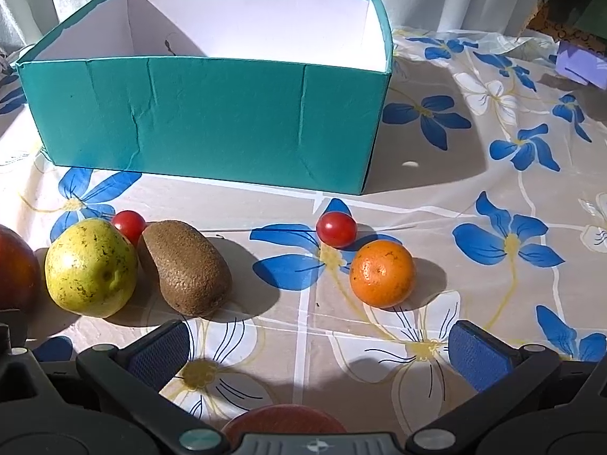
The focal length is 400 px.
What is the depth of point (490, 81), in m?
0.482
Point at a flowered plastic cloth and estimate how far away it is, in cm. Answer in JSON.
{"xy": [541, 222], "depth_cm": 31.9}
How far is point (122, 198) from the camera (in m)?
0.291
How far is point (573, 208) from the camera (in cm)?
33.8
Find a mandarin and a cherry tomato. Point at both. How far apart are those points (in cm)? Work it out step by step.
Mandarin: pixel (381, 268), depth ≈ 23.3 cm
Cherry tomato: pixel (337, 227), depth ≈ 27.0 cm
Offset in the image plane ≈ 3.4 cm
Depth offset = 27.0 - 23.3 = 3.7 cm
Total distance = √(offset in the image plane² + depth offset²) = √(3.4² + 3.7²) = 5.0 cm
